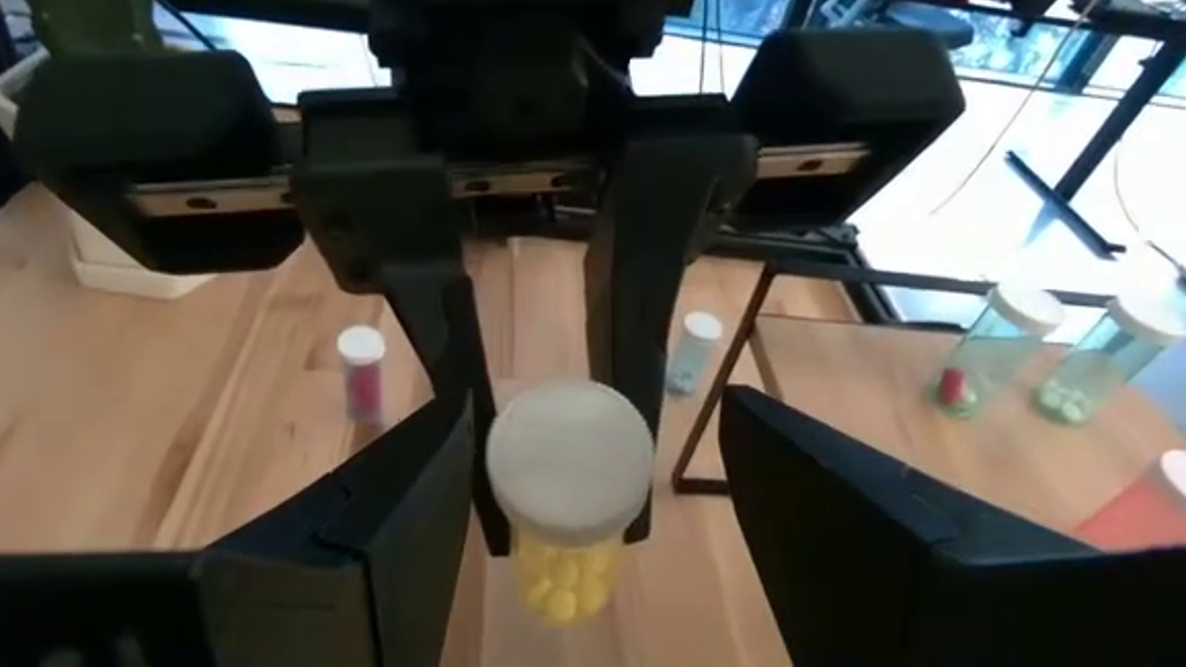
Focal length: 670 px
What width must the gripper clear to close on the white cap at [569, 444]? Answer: ~0.9 inches
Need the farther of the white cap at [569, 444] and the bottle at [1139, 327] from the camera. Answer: The bottle
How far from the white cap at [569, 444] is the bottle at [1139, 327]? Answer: ~11.7 inches
